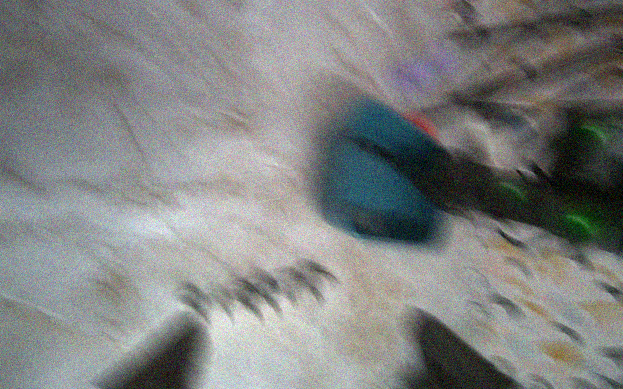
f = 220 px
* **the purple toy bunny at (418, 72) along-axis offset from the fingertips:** 33.8 centimetres
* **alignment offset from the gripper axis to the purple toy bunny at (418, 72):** 17.7 centimetres to the right, 10.5 centimetres up
